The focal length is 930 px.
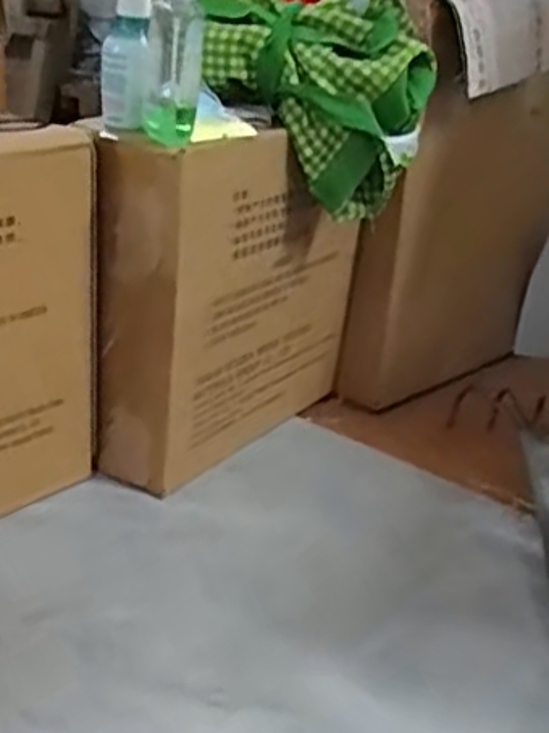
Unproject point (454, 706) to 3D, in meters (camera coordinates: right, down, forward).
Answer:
(0.106, 0.203, 0.561)

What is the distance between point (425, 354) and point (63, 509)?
442mm

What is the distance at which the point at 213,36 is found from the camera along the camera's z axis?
28.44 inches

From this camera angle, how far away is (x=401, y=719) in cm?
54.7

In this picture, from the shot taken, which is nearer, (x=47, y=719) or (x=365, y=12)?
(x=47, y=719)

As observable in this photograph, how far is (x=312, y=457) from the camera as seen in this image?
825mm

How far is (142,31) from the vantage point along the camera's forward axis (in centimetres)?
65.6

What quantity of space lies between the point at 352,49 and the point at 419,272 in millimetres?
265

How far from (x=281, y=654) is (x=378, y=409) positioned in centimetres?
40.9

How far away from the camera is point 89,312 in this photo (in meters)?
0.69

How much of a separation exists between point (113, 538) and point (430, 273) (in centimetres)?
43.9

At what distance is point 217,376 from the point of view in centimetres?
75.4

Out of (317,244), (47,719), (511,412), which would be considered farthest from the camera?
(511,412)

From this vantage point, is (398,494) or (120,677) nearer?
(120,677)

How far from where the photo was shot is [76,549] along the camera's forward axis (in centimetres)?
65.7

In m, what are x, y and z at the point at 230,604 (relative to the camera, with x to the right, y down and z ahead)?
(-0.031, 0.161, 0.626)

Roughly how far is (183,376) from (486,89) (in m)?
0.39

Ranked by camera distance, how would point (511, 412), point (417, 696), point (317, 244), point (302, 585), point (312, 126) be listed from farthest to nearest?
point (511, 412), point (317, 244), point (312, 126), point (302, 585), point (417, 696)

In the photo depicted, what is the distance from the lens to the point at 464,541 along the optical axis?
0.72m

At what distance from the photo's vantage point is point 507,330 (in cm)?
112.9

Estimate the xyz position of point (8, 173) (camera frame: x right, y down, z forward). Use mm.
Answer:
(-173, -126, 594)

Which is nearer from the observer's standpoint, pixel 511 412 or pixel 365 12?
pixel 365 12

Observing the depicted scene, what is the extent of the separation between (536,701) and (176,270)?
0.36m
